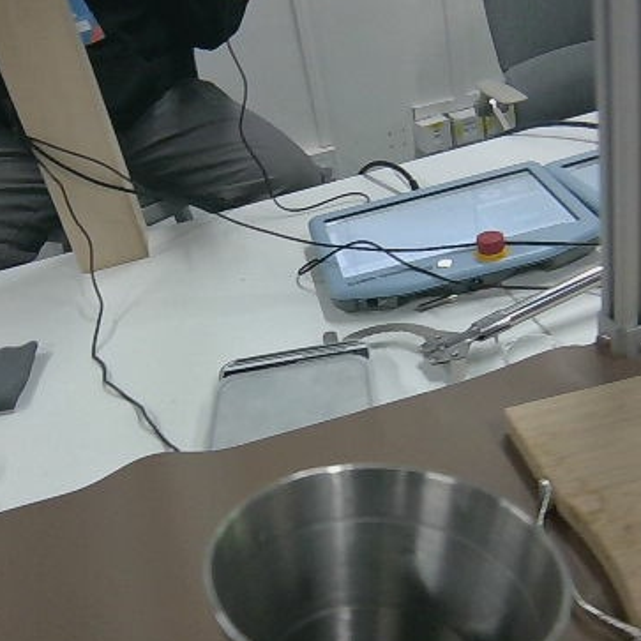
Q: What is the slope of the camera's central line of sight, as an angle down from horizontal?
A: Around 30°
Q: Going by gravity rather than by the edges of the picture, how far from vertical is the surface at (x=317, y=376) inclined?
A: Around 88°
